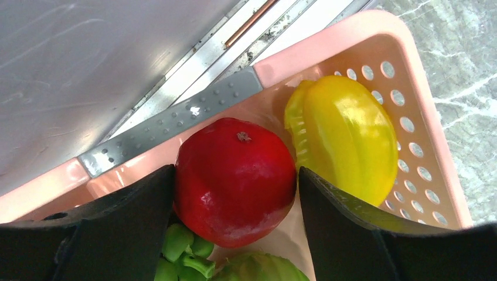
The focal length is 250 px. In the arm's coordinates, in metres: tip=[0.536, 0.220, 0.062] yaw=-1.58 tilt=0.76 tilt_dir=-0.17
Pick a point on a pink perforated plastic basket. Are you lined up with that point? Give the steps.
Pink perforated plastic basket: at (387, 64)
Where the gripper would land if it went straight down: (237, 171)
Offset right in the picture ≈ 0.083 m
Offset up in the picture ≈ 0.063 m
Picture right, in the arm's axes = (cos(yaw), sin(yaw)) = (cos(-1.58), sin(-1.58)) = (-0.009, -1.000)
Picture up, in the arm's axes = (-sin(yaw), cos(yaw)) = (1.000, -0.009)
Move = offset right * picture right + offset up * picture up = 0.083 * (-0.009, -1.000) + 0.063 * (1.000, -0.009) = (0.062, -0.084) m
Target = tip + move = (0.536, 0.220) + (0.062, -0.084) = (0.598, 0.136) m
Length of the move = sqrt(0.062^2 + (-0.084)^2) = 0.104 m
Lined up (within 0.02 m)? 0.104 >= 0.02, so no
